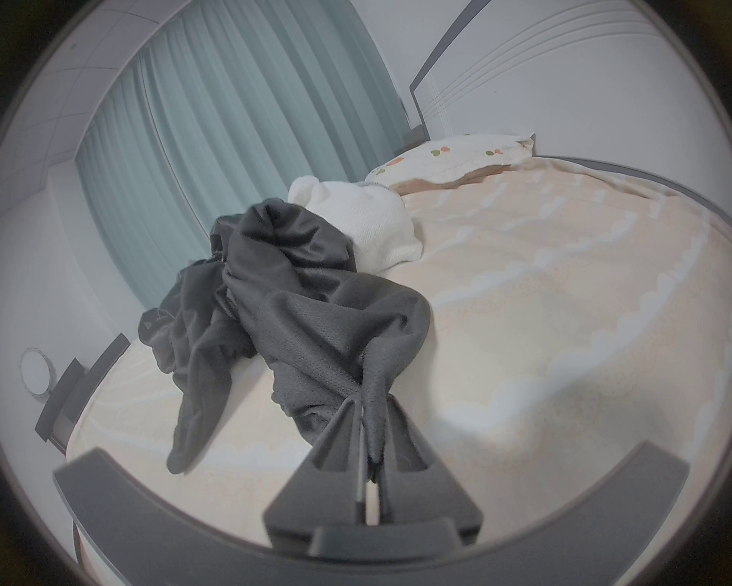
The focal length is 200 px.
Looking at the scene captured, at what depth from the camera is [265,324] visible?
11.0 cm

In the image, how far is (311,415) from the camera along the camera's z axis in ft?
0.297

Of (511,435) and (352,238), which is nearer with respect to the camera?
(511,435)

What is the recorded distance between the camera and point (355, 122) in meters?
1.037

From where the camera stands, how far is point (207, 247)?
1.371 meters

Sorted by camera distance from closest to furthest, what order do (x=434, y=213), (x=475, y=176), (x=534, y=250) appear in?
(x=534, y=250) < (x=434, y=213) < (x=475, y=176)

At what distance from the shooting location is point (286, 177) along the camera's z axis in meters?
1.175

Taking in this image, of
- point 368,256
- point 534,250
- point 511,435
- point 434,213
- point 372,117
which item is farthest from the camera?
point 372,117

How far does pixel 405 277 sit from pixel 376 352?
9.5 centimetres

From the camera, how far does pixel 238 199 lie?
3.984ft

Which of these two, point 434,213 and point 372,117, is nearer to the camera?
point 434,213

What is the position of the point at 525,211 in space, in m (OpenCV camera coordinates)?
(0.189, -0.096, 0.182)

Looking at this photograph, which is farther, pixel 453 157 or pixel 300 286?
pixel 453 157

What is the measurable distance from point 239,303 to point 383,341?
0.406 feet

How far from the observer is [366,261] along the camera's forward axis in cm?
19.5

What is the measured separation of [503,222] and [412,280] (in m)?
0.132

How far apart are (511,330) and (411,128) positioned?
4.833 feet

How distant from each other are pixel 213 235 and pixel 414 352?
0.960 feet

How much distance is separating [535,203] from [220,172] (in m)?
1.729

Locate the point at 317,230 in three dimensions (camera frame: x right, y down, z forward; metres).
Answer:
(-0.042, -0.056, 0.168)

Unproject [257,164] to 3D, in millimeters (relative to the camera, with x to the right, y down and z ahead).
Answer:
(-738, -886, 1102)

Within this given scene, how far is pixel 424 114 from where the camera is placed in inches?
28.61

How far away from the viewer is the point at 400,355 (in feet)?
0.316
